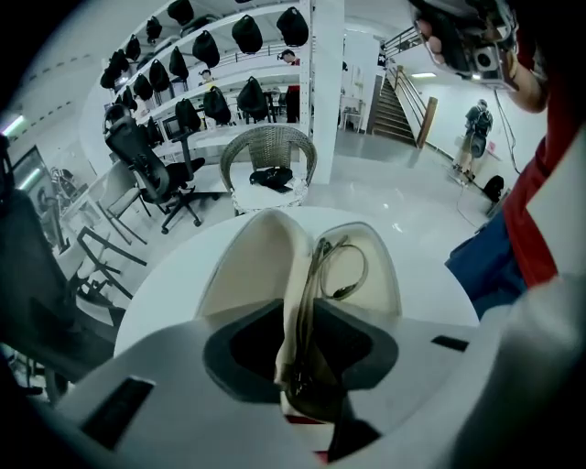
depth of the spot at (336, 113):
0.97 m
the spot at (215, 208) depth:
1.23 m
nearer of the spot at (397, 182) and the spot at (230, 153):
the spot at (230, 153)
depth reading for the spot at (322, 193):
1.34 m
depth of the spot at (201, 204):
1.27 m
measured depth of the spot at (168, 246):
0.97 m
